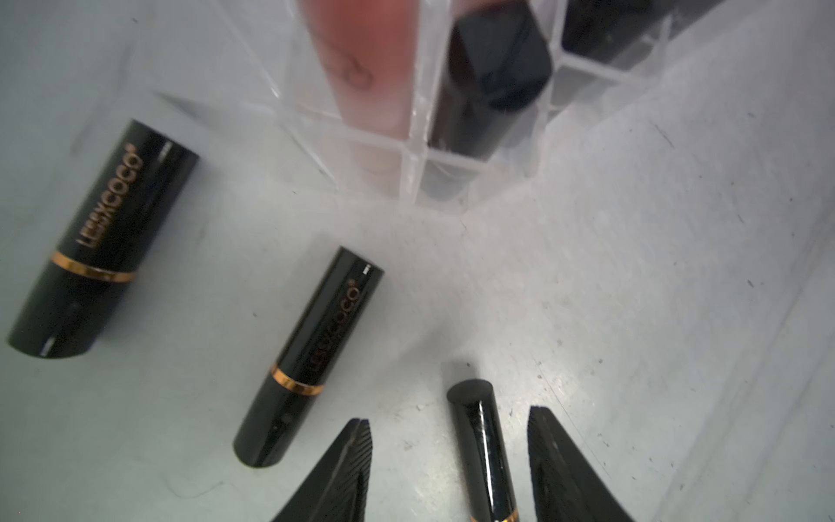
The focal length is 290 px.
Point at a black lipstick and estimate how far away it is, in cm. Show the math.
Position in the image: (294, 383)
Edge pixels: (283, 349), (327, 374)
Span in the image = √((327 − 283)² + (374 − 349)²) = 51 px
Actual span ≈ 1.8 cm
Depth = focal length × actual span ÷ span in the image = 290 × 1.8 ÷ 51 = 10.2 cm
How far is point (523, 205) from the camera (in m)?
0.131
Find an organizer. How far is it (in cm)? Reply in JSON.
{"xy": [227, 57], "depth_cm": 11.2}
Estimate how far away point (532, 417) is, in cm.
8.9
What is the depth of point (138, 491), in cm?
11.2
